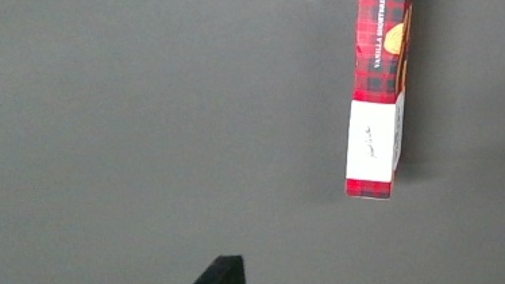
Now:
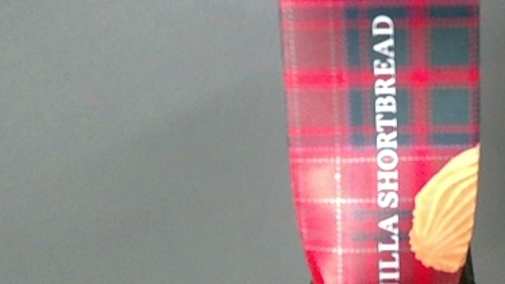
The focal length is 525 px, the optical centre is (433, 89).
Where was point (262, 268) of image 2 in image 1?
[286, 215]
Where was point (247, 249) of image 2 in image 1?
[278, 197]
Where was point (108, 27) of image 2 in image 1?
[212, 13]
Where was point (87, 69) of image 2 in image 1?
[190, 41]
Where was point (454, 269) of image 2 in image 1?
moved
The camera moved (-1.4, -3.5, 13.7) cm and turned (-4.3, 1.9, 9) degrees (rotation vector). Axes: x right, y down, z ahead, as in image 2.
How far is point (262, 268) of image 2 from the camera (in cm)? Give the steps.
In image 1: (286, 215)
Lens distortion: small
Corrected for the turn = (286, 215) rotated by (4.3, -1.9, -9) degrees = (288, 198)
Shift in y = 198 − 268 = -70 px
Pixels from centre = 198 − 89 = 109 px
Depth = (focal length × move down − pixels from centre × move ahead) ÷ shift = (525 × (-3.5) − 109 × 13.7) ÷ (-70) = (-1837.5 − 1493.3) ÷ (-70) = -3330.8 ÷ (-70) = 47.6 cm
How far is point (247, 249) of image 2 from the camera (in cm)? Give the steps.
In image 1: (278, 197)
Lens distortion: small
Corrected for the turn = (278, 197) rotated by (4.3, -1.9, -9) degrees = (277, 182)
Shift in y = 182 − 249 = -67 px
Pixels from centre = 182 − 89 = 93 px
Depth = (focal length × move down − pixels from centre × move ahead) ÷ shift = (525 × (-3.5) − 93 × 13.7) ÷ (-67) = (-1837.5 − 1274.1) ÷ (-67) = -3111.6 ÷ (-67) = 46.4 cm
